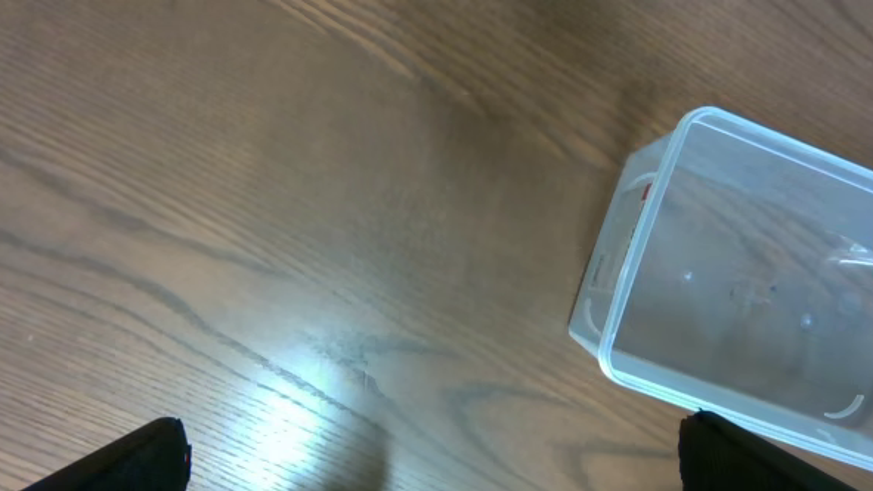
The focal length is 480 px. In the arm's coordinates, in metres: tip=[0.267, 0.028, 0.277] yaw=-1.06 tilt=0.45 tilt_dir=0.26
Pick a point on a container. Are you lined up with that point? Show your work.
Container: at (746, 317)
Spot straight below the gripper: (404, 303)
Offset right in the picture ≈ 0.295 m
Offset up in the picture ≈ -0.012 m
Picture right, in the arm's axes = (cos(yaw), sin(yaw)) = (cos(-1.06), sin(-1.06)) = (0.489, -0.872)
Picture up, in the arm's axes = (-sin(yaw), cos(yaw)) = (0.872, 0.489)
Move = offset right × picture right + offset up × picture up = 0.295 × (0.489, -0.872) + (-0.012) × (0.872, 0.489) = (0.134, -0.263) m
Target = tip + move = (0.267, 0.028) + (0.134, -0.263) = (0.401, -0.235) m
Distance to move = √(0.134² + (-0.263)²) = 0.295 m
Lined up (within 0.02 m)? 0.295 ≥ 0.02, so no
